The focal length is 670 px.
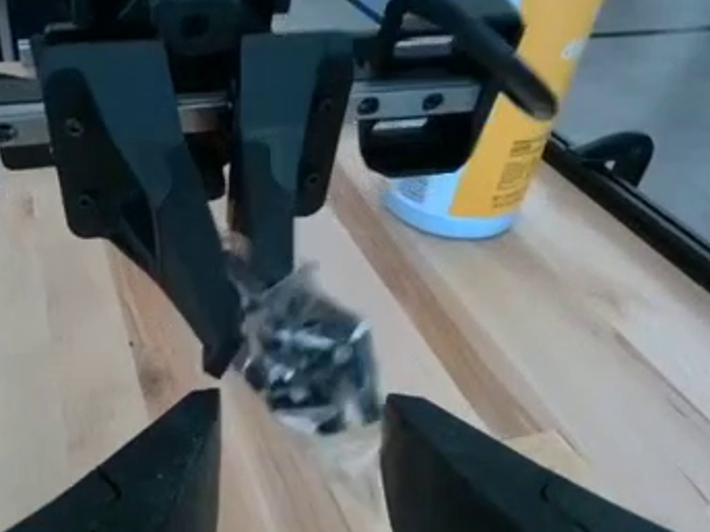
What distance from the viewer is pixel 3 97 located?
0.543 ft

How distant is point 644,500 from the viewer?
36.3 centimetres

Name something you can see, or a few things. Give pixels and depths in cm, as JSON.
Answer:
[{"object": "packet", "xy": [310, 363], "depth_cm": 12.6}]

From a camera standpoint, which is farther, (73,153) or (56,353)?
(56,353)

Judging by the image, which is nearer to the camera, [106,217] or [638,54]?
[106,217]

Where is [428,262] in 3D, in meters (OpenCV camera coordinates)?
(0.050, -0.002, 0.496)

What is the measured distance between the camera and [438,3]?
0.588 feet

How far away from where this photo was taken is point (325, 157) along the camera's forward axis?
0.606ft

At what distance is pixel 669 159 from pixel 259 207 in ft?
9.90

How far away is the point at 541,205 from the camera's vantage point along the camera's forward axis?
1.927ft

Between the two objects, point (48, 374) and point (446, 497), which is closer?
point (446, 497)

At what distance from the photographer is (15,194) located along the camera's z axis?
18.70 inches

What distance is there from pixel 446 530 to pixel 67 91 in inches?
4.90

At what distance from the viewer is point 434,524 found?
0.275 ft

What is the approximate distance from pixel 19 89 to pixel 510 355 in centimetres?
33.6

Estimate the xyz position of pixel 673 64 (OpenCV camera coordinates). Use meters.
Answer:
(1.571, -1.005, 3.758)

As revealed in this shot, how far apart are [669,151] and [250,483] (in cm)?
297.6

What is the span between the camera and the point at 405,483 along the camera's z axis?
9.4cm
